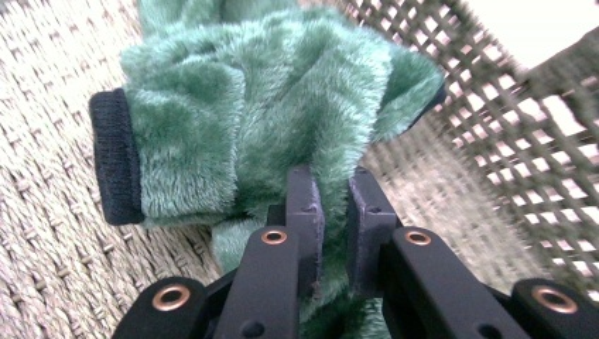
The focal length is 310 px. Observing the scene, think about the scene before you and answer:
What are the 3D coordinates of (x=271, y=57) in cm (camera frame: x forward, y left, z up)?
(10.9, 1.0, 4.0)

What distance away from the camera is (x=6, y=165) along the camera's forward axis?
0.158 metres

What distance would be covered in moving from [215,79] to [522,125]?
137 millimetres

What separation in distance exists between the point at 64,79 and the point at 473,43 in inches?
8.50

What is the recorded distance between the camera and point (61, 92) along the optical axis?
171mm

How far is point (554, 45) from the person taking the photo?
222mm

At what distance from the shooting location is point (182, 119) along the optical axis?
0.352ft

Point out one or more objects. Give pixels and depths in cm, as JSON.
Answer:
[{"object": "black ribbed cuff", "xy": [116, 160], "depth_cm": 10.2}, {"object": "deep green plush garment", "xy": [262, 120], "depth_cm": 11.2}, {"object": "woven basket", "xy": [55, 233], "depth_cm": 15.2}]

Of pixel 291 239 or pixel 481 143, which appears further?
pixel 481 143

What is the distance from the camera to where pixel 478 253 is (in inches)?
6.87

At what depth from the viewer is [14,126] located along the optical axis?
0.163 metres

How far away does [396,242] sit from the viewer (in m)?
0.070

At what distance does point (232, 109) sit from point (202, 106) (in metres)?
0.011

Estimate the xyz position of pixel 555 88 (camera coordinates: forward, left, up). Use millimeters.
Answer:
(119, -100, 32)

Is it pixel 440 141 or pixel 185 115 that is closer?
pixel 185 115

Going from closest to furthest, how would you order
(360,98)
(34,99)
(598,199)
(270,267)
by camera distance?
(270,267)
(360,98)
(598,199)
(34,99)

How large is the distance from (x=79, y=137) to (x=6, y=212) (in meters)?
0.049

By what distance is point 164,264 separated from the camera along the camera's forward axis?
0.155 m
